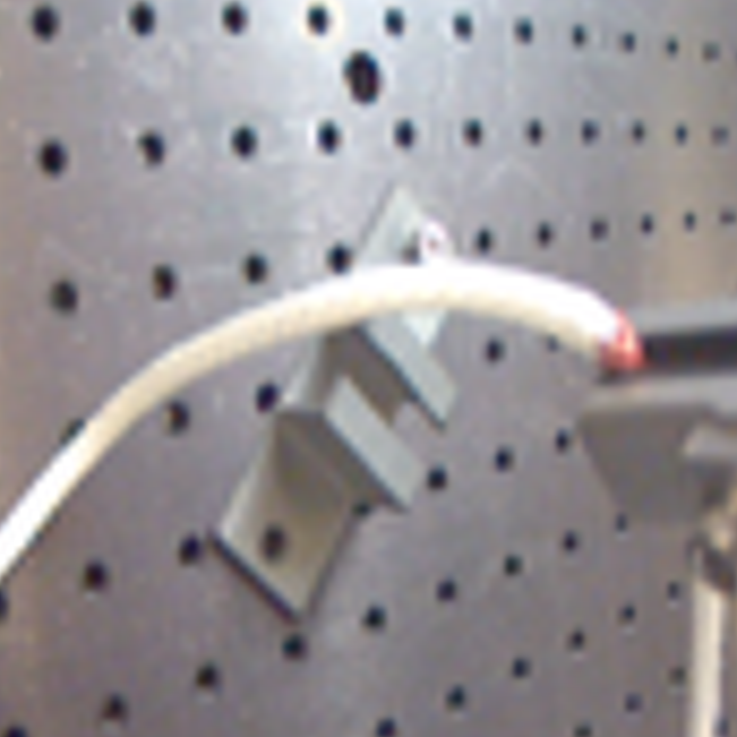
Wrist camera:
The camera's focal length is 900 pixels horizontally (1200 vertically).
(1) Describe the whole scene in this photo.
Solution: A blurry close-up shows a grey metal surface covered in rows of dark holes. A thick white cable arches across it in front of an angular grey metal bracket. At the right, the cable's reddish end meets a dark grey part, and another pale cable-like piece is visible below.
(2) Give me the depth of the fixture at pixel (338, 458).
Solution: The fixture at pixel (338, 458) sits about 8.5 in away.
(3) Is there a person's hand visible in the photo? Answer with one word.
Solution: No
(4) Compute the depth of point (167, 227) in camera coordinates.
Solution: The depth is 8.2 in.
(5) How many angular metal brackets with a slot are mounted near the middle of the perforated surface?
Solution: Just one.
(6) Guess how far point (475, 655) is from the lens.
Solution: 10.1 in from the camera.
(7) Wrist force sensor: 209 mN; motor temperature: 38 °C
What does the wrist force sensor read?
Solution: The wrist force sensor reads 209 mN.
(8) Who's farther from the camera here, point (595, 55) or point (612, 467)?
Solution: I'd go with point (595, 55).
